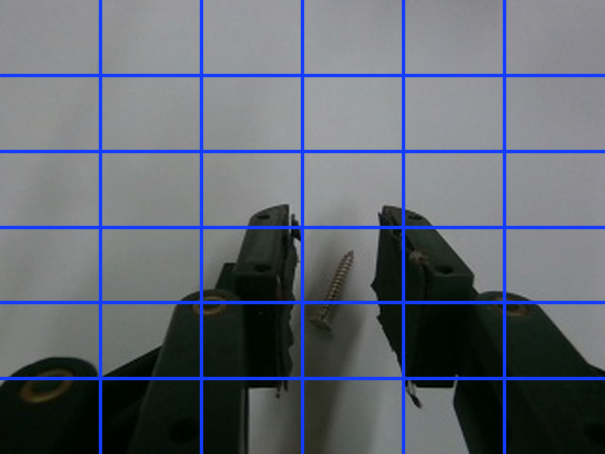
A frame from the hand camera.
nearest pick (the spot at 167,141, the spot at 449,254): spot at 449,254
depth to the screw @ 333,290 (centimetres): 12.2
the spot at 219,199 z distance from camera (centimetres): 12.7
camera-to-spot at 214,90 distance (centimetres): 13.8
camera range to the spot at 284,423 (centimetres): 11.1
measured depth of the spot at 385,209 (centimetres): 10.3
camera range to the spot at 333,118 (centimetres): 14.0
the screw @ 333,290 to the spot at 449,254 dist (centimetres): 4.8
